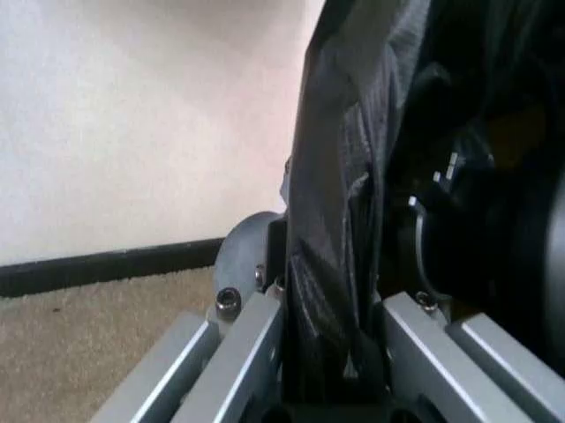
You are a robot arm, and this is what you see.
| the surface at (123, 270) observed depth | 19.3 inches. |
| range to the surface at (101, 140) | 14.4 inches. |
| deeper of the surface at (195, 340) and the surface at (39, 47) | The surface at (39, 47). |
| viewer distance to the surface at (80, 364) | 16.3 inches. |
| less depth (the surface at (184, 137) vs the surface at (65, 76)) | The surface at (65, 76). |
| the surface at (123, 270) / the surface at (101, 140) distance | 7.7 inches. |
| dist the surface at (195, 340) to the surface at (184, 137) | 14.5 inches. |
